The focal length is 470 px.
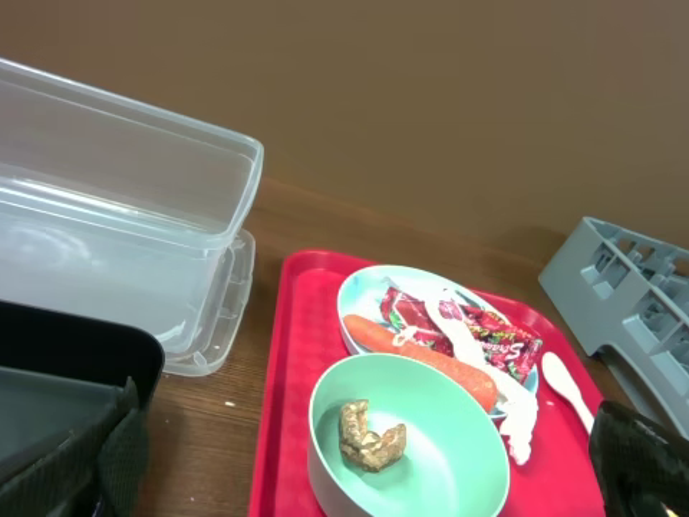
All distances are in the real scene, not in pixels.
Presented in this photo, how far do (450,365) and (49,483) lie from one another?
0.301 m

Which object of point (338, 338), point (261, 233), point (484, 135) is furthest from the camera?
point (484, 135)

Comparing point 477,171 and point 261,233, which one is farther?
point 477,171

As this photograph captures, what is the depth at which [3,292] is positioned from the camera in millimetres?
313

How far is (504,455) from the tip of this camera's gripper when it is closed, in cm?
21.3

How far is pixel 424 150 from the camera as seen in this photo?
23.00 inches

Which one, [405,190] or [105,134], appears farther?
[405,190]

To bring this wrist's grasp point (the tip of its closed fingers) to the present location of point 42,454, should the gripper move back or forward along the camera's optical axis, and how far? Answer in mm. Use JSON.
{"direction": "back", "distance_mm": 24}

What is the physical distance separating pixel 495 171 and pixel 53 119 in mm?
483

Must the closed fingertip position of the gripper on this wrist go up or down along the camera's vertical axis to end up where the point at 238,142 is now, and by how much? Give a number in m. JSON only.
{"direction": "up", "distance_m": 0.131}

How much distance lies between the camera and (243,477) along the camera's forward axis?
0.260 meters

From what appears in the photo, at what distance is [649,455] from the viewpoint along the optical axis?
0.072m

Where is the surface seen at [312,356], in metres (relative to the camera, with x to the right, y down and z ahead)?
(-0.024, 0.074, 0.355)

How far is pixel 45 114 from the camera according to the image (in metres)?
0.386

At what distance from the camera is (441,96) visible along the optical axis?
550 mm

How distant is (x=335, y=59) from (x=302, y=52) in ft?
0.123

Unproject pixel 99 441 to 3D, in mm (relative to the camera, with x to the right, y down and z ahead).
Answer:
(-42, 32, 82)

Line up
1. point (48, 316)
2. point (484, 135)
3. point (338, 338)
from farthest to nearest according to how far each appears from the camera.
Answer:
point (484, 135)
point (338, 338)
point (48, 316)

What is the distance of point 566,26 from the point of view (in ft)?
1.675

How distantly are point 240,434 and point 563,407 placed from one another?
0.281 m

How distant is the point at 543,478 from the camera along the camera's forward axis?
32.3 cm

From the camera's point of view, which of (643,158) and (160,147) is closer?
(160,147)

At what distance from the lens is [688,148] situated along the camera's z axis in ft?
1.922

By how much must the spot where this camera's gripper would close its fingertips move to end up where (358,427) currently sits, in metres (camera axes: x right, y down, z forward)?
(0.005, 0.067, 0.183)

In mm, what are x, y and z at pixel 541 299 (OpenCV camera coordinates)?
(247, 51, 570)

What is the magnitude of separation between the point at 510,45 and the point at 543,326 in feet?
1.046

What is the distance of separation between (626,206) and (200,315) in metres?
0.584
